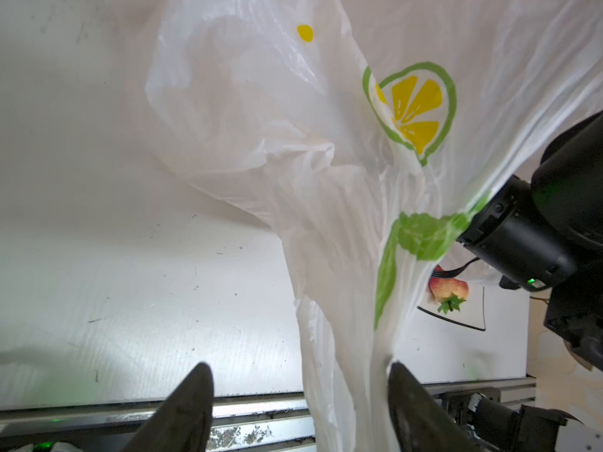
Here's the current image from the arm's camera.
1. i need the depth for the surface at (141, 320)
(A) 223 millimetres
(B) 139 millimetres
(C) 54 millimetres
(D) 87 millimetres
(A) 223 millimetres
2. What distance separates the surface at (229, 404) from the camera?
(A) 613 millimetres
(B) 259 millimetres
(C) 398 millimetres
(B) 259 millimetres
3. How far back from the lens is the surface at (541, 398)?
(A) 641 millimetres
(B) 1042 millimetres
(A) 641 millimetres
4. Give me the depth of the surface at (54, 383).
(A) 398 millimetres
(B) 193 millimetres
(B) 193 millimetres
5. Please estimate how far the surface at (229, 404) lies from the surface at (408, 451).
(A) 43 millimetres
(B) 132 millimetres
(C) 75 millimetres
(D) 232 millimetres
(D) 232 millimetres
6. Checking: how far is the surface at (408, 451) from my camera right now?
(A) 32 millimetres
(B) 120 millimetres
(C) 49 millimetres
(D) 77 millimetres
(D) 77 millimetres
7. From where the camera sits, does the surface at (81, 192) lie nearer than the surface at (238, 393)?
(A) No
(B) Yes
(B) Yes
